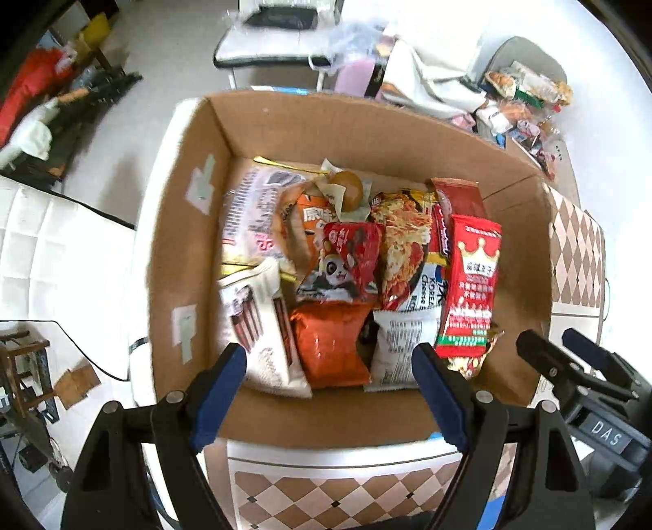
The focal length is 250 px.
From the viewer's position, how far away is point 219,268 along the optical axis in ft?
0.774

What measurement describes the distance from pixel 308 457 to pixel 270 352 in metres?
0.170

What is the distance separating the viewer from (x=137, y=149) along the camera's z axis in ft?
2.808

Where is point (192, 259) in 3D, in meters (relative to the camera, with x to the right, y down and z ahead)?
(-0.115, -0.015, 0.188)

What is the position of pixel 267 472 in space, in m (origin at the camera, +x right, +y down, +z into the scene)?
(-0.078, 0.247, 0.239)

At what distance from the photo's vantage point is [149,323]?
13.0 cm

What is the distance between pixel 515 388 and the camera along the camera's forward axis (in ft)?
0.628

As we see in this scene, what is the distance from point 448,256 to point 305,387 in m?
0.178

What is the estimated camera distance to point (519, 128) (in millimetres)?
584

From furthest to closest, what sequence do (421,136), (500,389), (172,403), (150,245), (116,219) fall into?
(116,219), (500,389), (421,136), (150,245), (172,403)

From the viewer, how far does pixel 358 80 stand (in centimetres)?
61.3

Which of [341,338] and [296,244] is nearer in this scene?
[341,338]

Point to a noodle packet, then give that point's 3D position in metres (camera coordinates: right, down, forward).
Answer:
(428, 281), at (0.094, 0.004, 0.223)

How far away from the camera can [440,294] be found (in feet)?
0.740

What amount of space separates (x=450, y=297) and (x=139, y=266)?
0.818 ft

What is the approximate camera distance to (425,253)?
0.223 m

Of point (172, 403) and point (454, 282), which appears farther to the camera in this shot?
point (454, 282)

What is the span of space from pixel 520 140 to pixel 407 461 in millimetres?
1043
